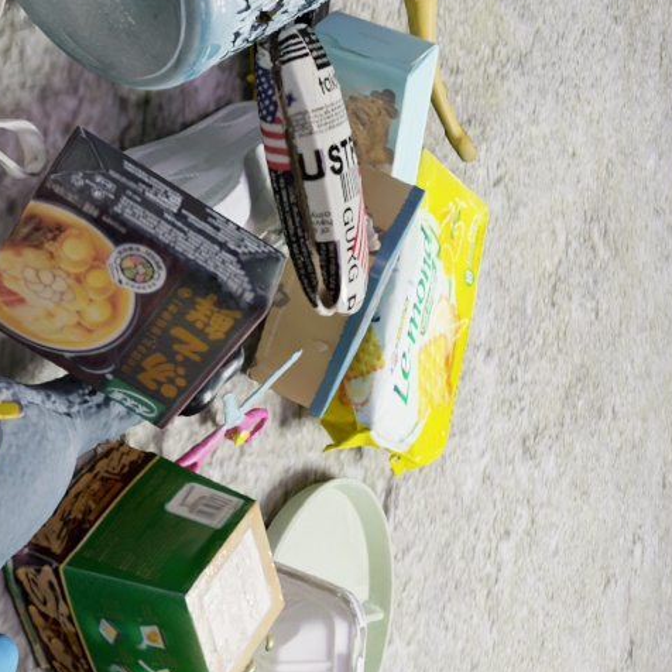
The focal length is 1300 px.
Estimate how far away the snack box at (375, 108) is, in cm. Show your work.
Edge pixels: (374, 22), (374, 170)
Actual size ≈ 9.7 cm
Size in pixels = 170 − 22 = 148 px
Depth = focal length × actual size / size in pixels = 1300 × 9.7 / 148 = 85.2 cm
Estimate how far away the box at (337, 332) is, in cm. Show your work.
Edge pixels: (383, 172), (282, 396)
Actual size ≈ 15.9 cm
Size in pixels = √((383 − 282)² + (396 − 172)²) = 246 px
Depth = focal length × actual size / size in pixels = 1300 × 15.9 / 246 = 84.0 cm
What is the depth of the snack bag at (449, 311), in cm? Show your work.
Edge pixels: (439, 161), (329, 450)
Actual size ≈ 23.8 cm
Size in pixels = √((439 − 329)² + (450 − 161)²) = 309 px
Depth = focal length × actual size / size in pixels = 1300 × 23.8 / 309 = 100.1 cm
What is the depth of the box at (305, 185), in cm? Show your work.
Edge pixels: (283, 25), (348, 314)
Actual size ≈ 16.2 cm
Size in pixels = √((348 − 283)² + (314 − 25)²) = 296 px
Depth = focal length × actual size / size in pixels = 1300 × 16.2 / 296 = 71.1 cm
